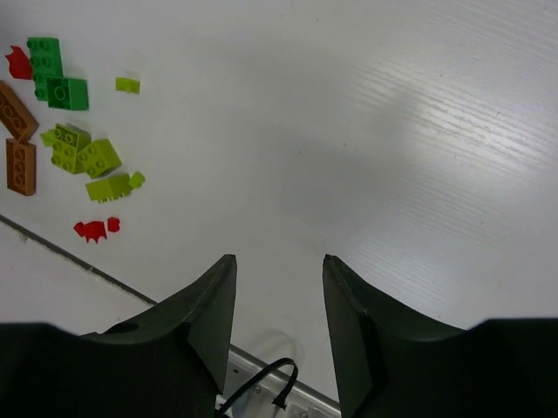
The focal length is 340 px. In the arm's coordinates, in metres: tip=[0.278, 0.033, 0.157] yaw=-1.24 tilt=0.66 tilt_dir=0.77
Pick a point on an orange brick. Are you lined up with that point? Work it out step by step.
Orange brick: at (20, 154)
Spot straight below the gripper: (340, 187)
Offset right in the picture: about -0.377 m
Offset up in the picture: about 0.020 m
Picture right, in the arm's axes = (cos(yaw), sin(yaw)) = (cos(-1.24), sin(-1.24)) = (0.325, -0.946)
Picture up, in the arm's axes = (-sin(yaw), cos(yaw)) = (0.946, 0.325)
Move = offset right * picture right + offset up * picture up = -0.377 * (0.325, -0.946) + 0.020 * (0.946, 0.325) = (-0.104, 0.363) m
Goal = tip + move = (0.278, 0.033) + (-0.104, 0.363) = (0.174, 0.396) m
Length of the move = sqrt((-0.104)^2 + 0.363^2) = 0.378 m
Lined up (within 0.02 m)? 0.378 >= 0.02, so no
